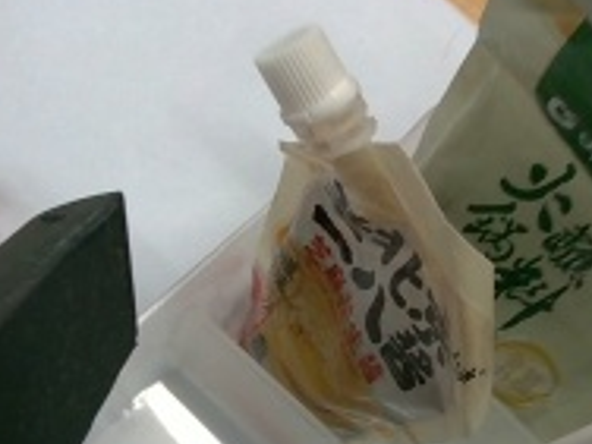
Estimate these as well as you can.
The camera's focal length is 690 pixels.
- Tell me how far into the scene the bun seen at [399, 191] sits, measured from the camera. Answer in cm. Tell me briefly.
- I can't tell, because I don't see any bun.
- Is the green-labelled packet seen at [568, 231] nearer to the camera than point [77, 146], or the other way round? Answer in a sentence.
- From the camera's viewpoint, the closer of point [77, 146] and the green-labelled packet seen at [568, 231] is the green-labelled packet seen at [568, 231].
